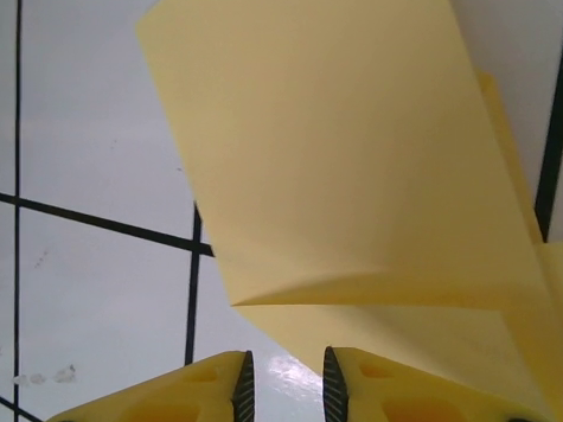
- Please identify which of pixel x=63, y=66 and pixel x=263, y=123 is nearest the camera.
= pixel x=263, y=123
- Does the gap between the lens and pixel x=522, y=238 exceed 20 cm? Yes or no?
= No
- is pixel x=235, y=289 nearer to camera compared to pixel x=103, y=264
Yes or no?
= Yes
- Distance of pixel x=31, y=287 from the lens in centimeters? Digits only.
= 20.6
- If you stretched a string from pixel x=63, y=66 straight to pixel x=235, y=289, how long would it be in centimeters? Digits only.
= 11.2
